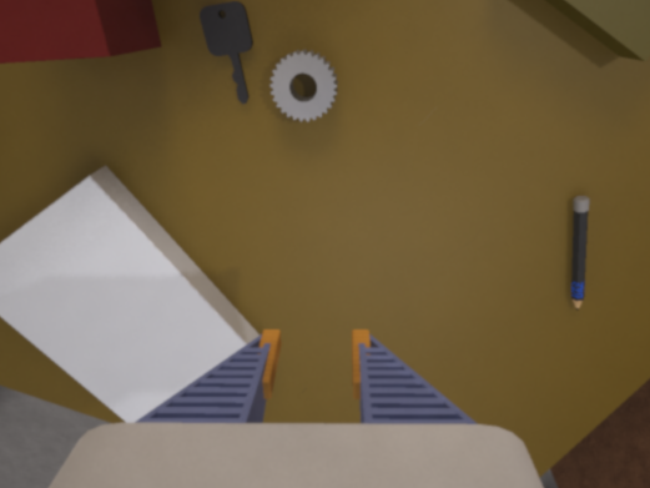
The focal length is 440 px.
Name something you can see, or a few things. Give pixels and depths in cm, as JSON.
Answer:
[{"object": "gear", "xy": [288, 91], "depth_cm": 24.2}, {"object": "box", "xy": [110, 297], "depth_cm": 30.9}, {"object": "pencil", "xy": [579, 248], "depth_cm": 28.2}, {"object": "key", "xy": [228, 38], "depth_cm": 24.1}]

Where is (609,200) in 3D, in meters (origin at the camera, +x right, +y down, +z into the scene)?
(0.178, -0.027, 0.273)

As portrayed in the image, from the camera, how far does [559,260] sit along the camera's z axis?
29.5cm

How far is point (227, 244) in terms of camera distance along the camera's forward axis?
30.7 centimetres

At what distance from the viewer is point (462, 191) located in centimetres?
27.7

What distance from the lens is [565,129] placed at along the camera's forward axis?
25.5cm

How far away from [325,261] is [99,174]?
0.500 ft

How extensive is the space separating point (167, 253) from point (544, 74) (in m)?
0.252

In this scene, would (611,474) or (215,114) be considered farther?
(611,474)

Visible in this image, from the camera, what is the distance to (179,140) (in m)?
0.274

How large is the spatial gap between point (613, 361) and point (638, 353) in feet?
0.059

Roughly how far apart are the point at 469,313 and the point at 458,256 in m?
0.050

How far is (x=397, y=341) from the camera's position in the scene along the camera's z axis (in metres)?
0.337

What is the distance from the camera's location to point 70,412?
1549mm

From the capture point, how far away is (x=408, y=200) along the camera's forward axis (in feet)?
0.927

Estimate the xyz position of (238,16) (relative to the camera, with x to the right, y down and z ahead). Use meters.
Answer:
(-0.046, -0.121, 0.236)
